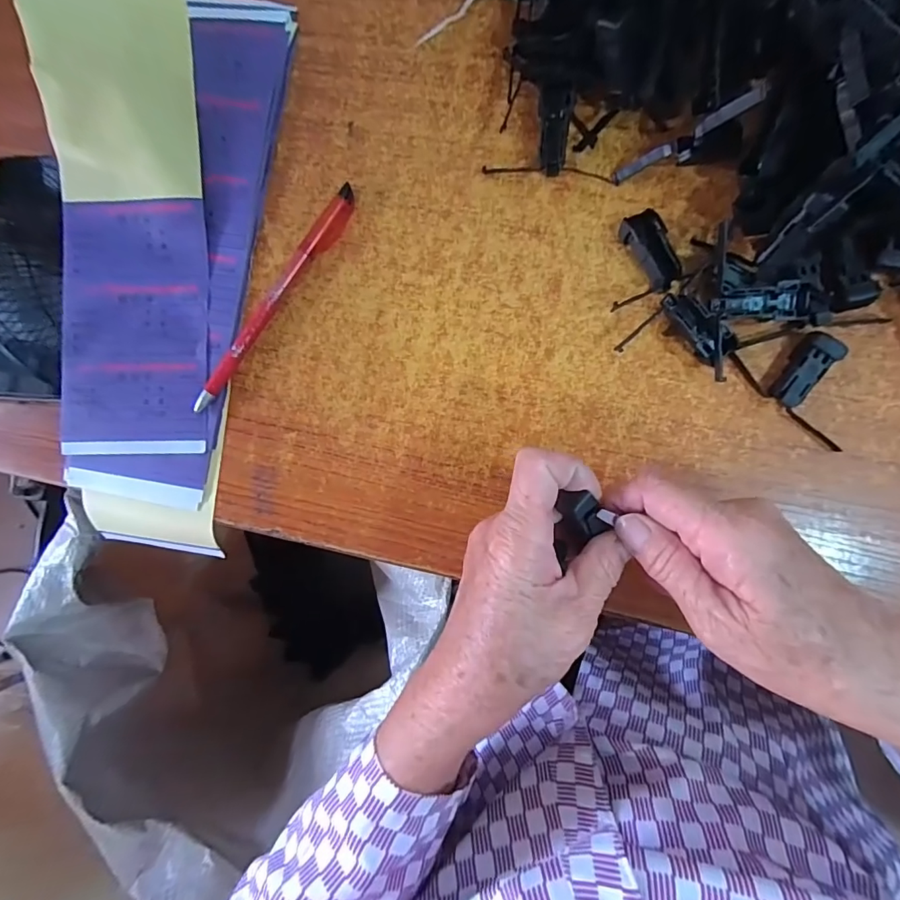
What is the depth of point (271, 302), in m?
0.298
